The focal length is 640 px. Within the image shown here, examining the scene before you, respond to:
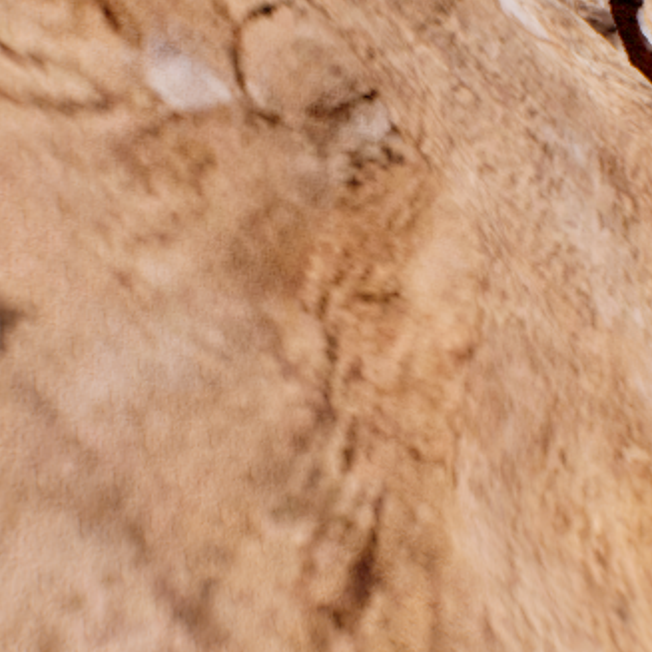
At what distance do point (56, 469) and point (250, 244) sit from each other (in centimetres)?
202

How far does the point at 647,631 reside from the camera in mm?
5255

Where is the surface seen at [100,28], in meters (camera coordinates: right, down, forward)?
(-1.39, -1.87, 3.93)

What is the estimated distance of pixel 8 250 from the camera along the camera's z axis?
301 centimetres

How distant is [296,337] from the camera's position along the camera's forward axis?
440 centimetres

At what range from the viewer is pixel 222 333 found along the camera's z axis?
4.03 meters

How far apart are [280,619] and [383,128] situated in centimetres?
385

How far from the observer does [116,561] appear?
3159 millimetres

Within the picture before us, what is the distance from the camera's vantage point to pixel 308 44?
5.24 metres

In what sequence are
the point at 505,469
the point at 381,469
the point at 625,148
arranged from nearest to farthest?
the point at 381,469
the point at 505,469
the point at 625,148

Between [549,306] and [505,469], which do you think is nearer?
[505,469]

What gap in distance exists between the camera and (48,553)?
9.40ft

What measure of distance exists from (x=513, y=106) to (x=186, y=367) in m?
5.26

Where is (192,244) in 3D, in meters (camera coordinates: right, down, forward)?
(-0.82, -0.54, 4.10)

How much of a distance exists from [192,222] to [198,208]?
0.41 ft

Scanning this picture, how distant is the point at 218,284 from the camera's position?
419 centimetres

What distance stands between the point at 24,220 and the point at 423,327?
3001 millimetres

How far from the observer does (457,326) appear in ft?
17.2

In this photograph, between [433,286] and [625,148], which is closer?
[433,286]

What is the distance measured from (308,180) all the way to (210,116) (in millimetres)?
978

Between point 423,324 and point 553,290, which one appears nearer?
point 423,324

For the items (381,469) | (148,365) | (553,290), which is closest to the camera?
(148,365)

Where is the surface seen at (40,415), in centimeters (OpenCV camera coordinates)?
(-120, 35, 296)
